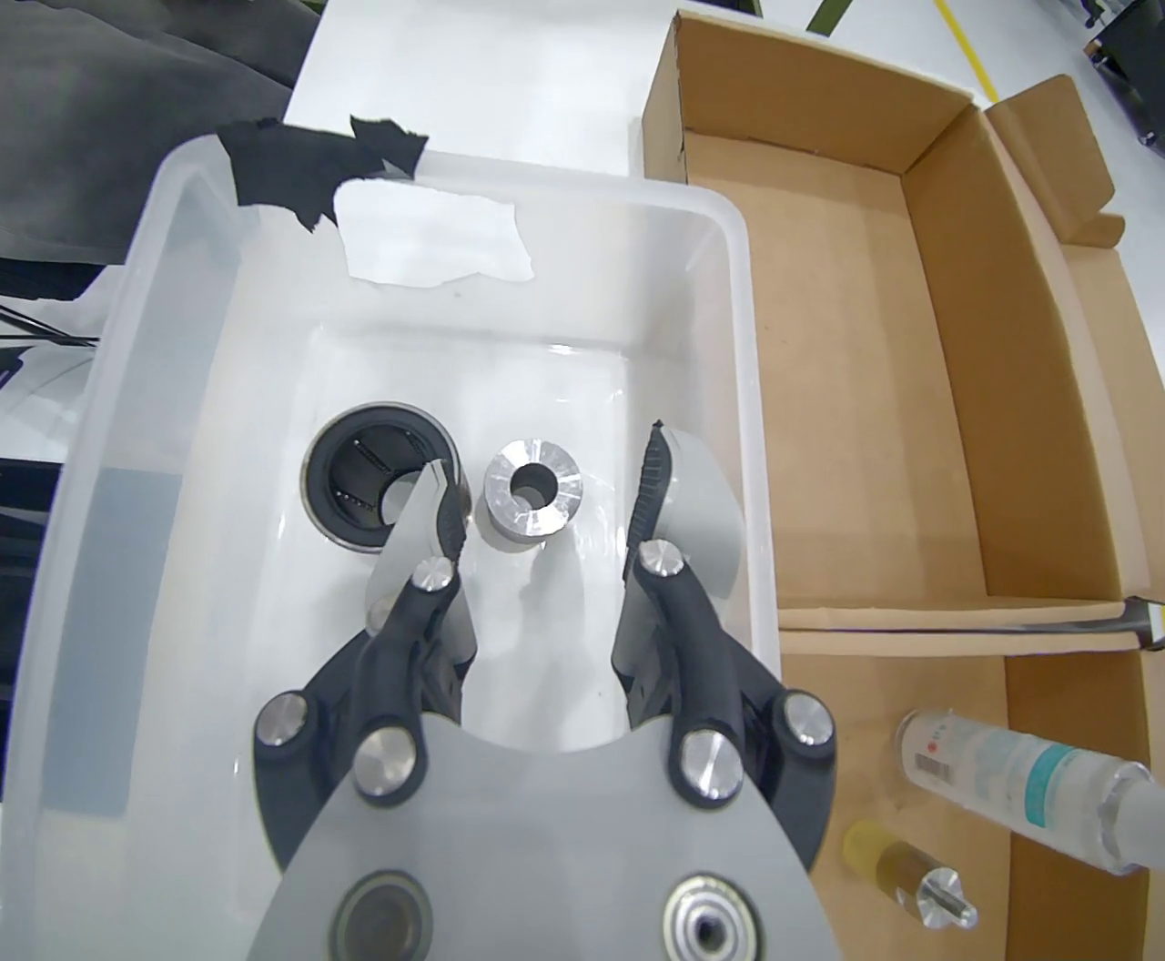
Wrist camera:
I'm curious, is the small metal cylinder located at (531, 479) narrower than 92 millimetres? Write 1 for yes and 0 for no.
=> 1
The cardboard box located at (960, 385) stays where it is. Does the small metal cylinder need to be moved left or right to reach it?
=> right
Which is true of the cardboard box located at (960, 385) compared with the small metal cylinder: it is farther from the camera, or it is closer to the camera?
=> farther
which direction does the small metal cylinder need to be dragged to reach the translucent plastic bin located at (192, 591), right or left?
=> left
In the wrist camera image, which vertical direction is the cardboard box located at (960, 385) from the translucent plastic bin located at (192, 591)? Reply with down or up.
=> up
